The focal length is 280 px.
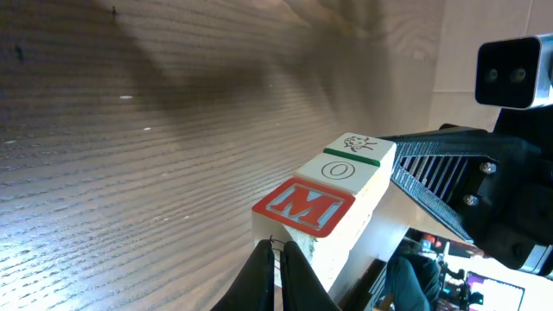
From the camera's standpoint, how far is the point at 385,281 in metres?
0.586

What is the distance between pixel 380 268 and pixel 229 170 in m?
0.482

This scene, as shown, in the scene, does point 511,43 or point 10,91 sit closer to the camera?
point 10,91

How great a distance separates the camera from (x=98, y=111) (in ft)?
0.397

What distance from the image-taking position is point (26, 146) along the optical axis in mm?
103

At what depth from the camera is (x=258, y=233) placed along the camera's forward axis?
103 mm

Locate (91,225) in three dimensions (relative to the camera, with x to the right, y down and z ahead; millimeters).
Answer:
(-85, 32, 126)

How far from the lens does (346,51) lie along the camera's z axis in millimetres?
305

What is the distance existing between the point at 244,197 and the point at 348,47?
20.4 centimetres

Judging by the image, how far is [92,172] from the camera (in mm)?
123

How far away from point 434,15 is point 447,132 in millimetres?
607

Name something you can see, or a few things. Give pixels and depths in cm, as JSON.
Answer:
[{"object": "green-striped block", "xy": [359, 146], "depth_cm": 14.6}, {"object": "red-M block", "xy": [302, 207], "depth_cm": 10.3}]

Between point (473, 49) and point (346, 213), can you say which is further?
point (473, 49)

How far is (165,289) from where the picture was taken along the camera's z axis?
6.47 inches

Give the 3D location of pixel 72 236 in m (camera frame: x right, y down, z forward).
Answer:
(-0.090, 0.035, 0.121)

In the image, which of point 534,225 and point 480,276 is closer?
point 534,225

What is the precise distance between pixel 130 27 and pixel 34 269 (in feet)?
0.359

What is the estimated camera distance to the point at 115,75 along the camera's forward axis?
0.124 m
